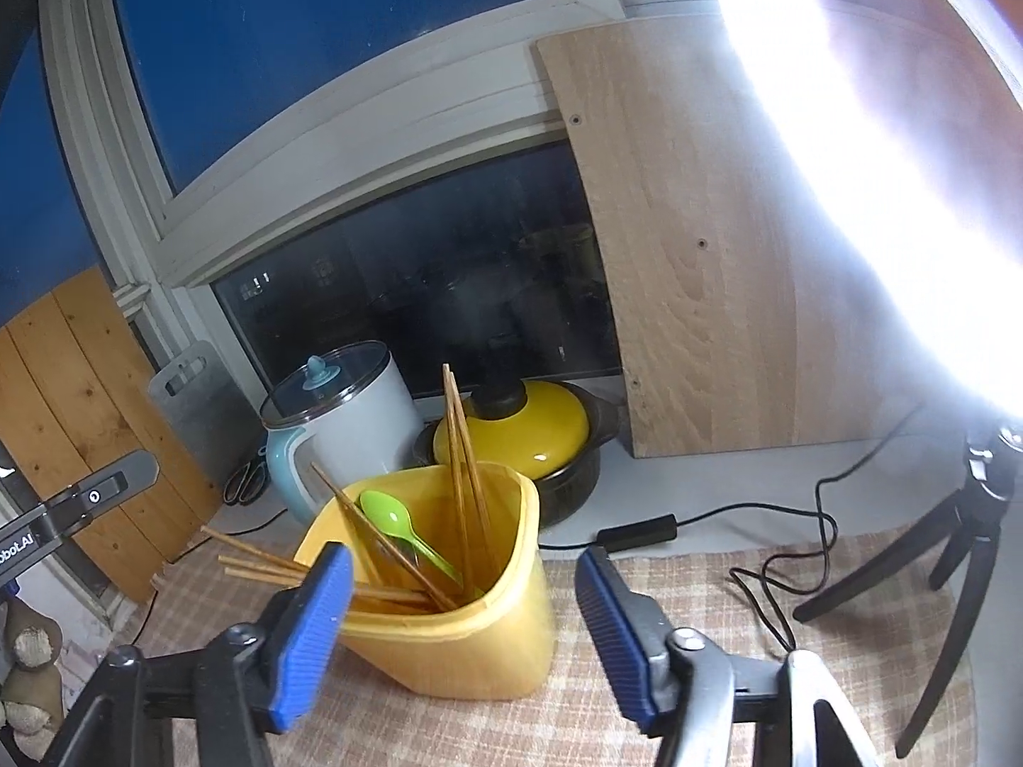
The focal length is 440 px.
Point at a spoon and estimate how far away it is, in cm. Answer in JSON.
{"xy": [383, 510], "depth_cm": 29.1}
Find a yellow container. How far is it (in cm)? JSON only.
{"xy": [485, 650], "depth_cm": 20.6}
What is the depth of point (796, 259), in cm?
26.5
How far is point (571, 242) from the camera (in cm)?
43.8
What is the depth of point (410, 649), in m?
0.21
